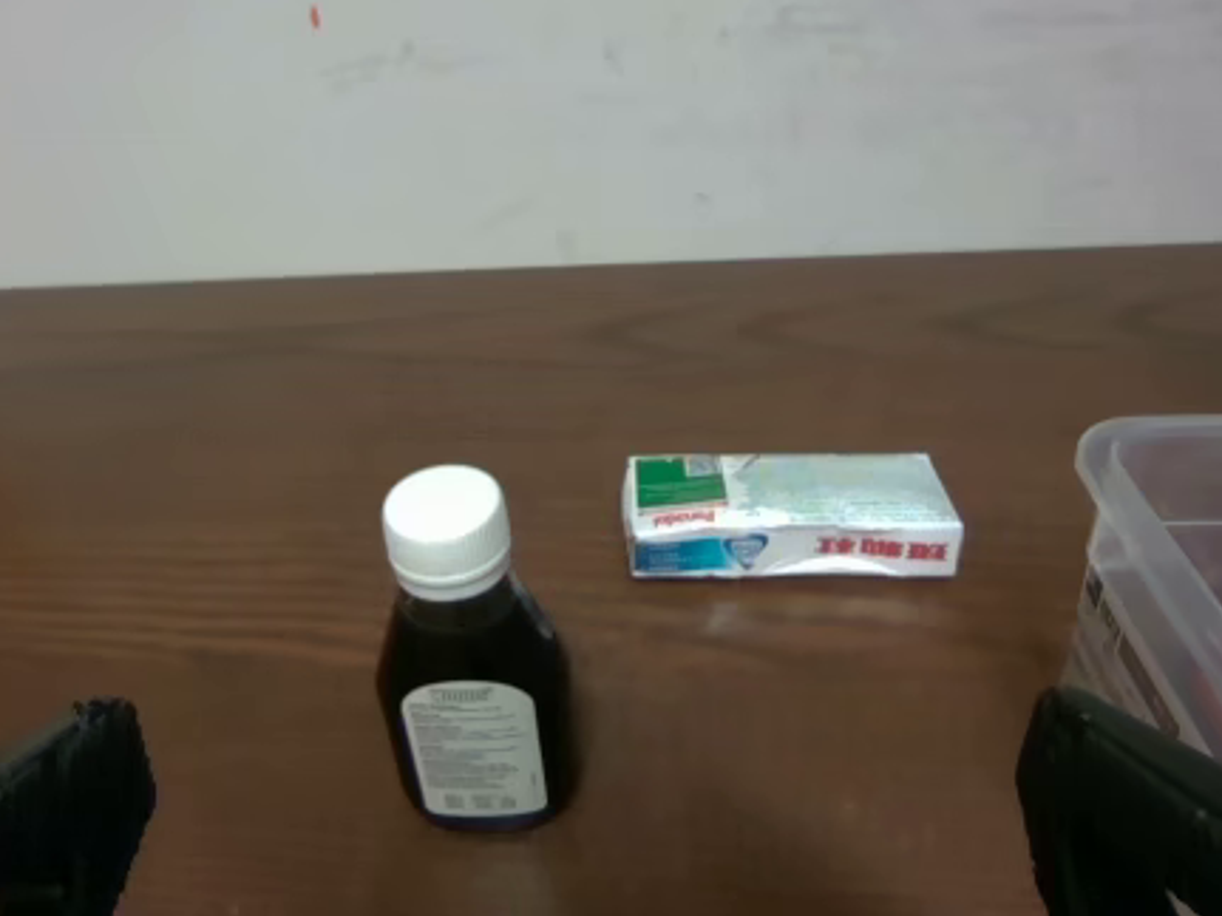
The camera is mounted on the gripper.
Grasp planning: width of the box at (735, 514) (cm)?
4.7
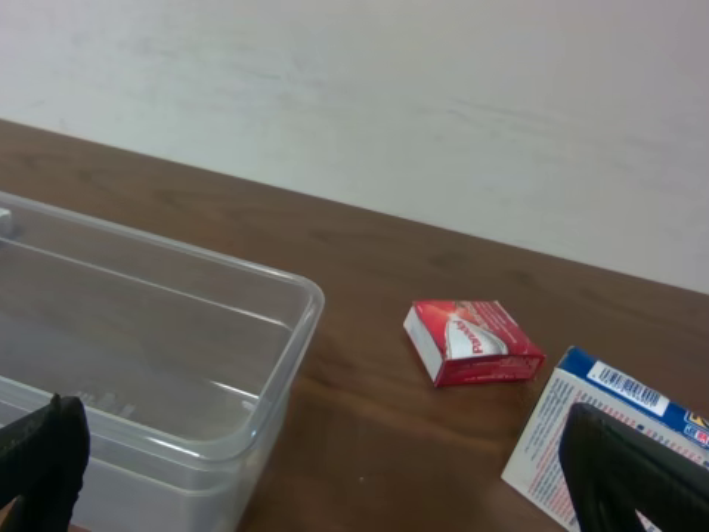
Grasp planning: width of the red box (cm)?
8.6
